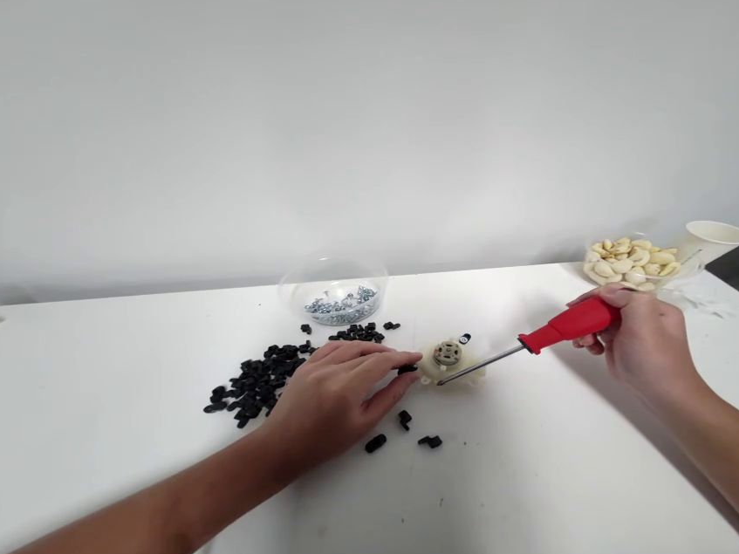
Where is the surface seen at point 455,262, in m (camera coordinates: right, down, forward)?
(0.160, -0.036, 0.489)

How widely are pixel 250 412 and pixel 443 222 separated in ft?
1.350

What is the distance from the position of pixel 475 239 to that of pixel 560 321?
271mm

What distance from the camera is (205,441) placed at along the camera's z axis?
0.279 meters

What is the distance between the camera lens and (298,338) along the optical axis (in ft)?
1.185

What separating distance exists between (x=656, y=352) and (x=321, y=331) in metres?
0.336

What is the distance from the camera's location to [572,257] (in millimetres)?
495

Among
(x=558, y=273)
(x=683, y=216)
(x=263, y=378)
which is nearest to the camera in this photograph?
(x=263, y=378)

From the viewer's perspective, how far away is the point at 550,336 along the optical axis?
225 millimetres

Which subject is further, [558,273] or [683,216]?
[683,216]

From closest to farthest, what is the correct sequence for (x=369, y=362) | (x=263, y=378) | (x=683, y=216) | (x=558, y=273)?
(x=369, y=362), (x=263, y=378), (x=558, y=273), (x=683, y=216)

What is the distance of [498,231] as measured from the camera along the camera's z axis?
452 millimetres

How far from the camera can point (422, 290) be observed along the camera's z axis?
1.283ft

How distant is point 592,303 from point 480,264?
10.96 inches

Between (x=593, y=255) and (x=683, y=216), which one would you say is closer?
(x=593, y=255)

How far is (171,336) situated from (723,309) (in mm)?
737

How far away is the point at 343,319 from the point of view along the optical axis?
14.45 inches

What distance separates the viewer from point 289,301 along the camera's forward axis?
1.387 ft

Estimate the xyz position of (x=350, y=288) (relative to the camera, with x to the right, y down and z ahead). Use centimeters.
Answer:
(-2.6, 2.4, 41.9)

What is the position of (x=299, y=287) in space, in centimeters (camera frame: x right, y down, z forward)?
(-10.4, 2.1, 44.3)

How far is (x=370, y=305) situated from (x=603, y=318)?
26.1 cm

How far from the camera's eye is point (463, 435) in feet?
0.799
